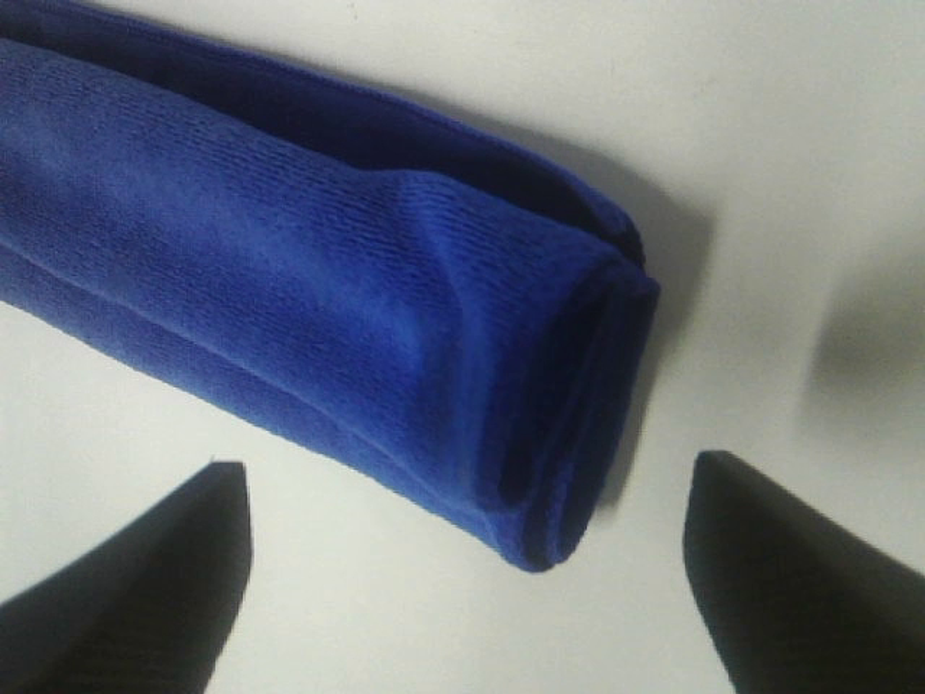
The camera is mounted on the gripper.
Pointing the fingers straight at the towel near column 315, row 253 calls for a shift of three centimetres to the left and three centimetres up.
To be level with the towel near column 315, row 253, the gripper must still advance four centimetres.
